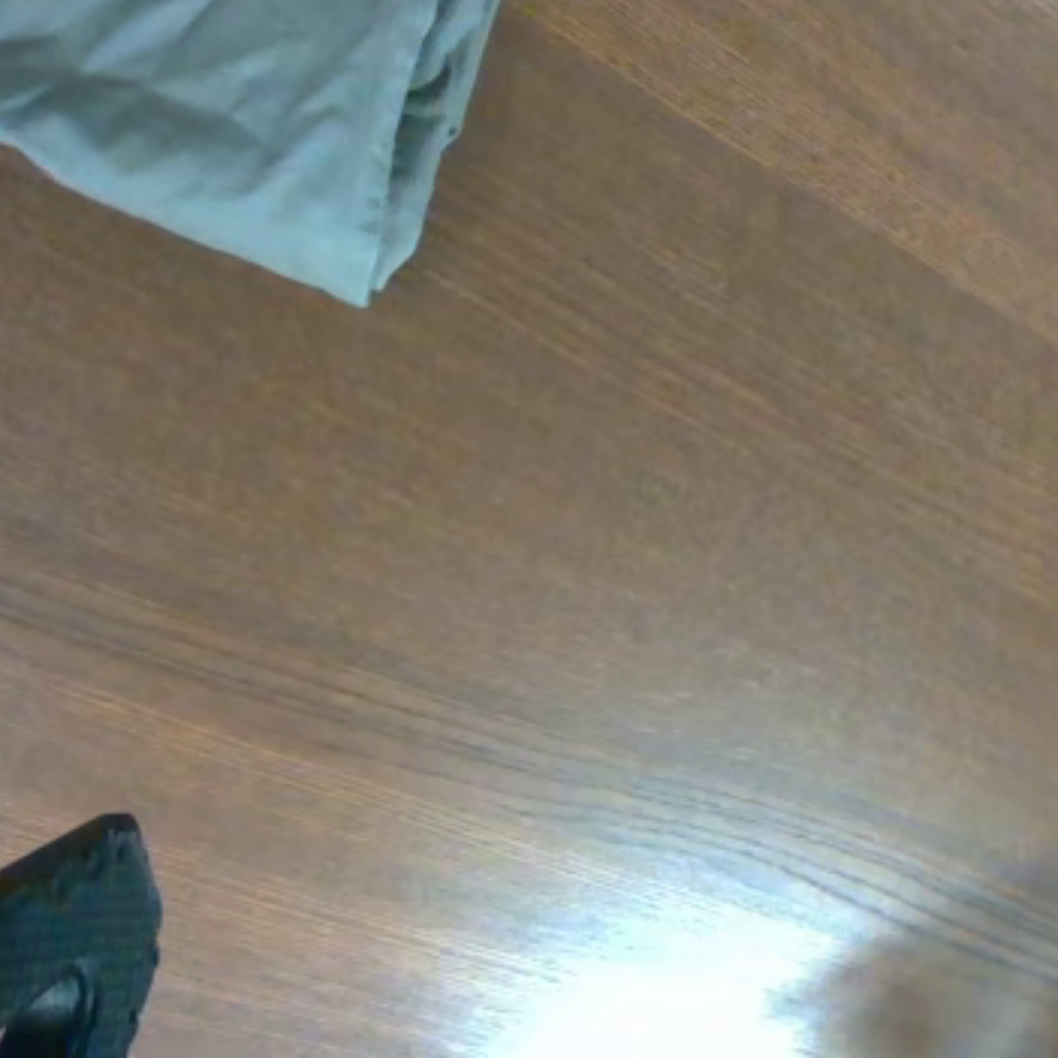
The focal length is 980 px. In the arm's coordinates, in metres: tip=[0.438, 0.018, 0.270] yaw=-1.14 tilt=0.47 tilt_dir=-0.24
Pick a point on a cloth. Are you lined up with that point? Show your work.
Cloth: at (233, 97)
Spot straight below the gripper: (403, 537)
Gap right in the picture ≈ -0.053 m
Gap up in the picture ≈ 0.142 m
Picture right, in the arm's axes = (cos(yaw), sin(yaw)) = (cos(-1.14), sin(-1.14)) = (0.418, -0.909)
Picture up, in the arm's axes = (-sin(yaw), cos(yaw)) = (0.909, 0.418)
Move = gap right · picture right + gap up · picture up = -0.053 · (0.418, -0.909) + 0.142 · (0.909, 0.418) = (0.107, 0.108) m
New position = tip + move = (0.438, 0.018) + (0.107, 0.108) = (0.545, 0.126) m
Length of the move = √(0.107² + 0.108²) = 0.152 m
Lined up (within 0.02 m)? 0.152 ≥ 0.02, so no
